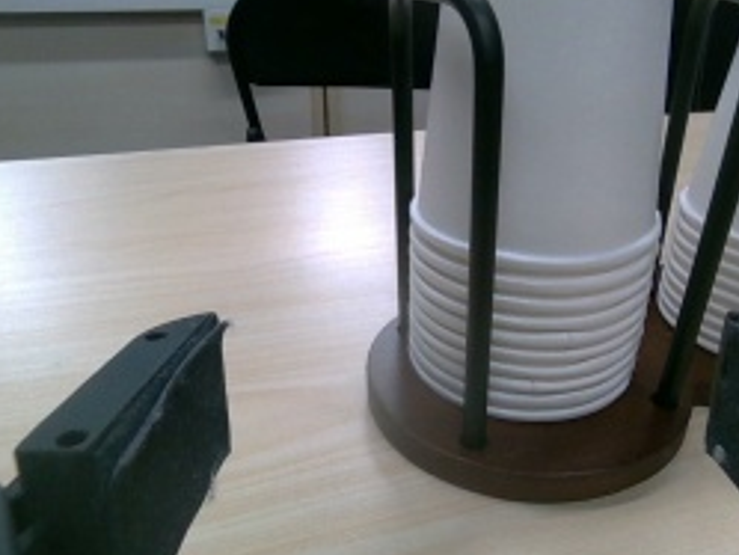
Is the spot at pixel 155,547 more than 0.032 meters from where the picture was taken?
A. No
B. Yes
B
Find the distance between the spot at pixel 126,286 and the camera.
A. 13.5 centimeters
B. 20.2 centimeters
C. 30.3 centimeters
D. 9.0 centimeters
C
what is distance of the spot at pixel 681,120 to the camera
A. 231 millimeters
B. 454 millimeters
A
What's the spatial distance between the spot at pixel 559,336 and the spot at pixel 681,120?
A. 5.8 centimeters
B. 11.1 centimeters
B
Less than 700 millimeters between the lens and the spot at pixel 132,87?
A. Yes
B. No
B
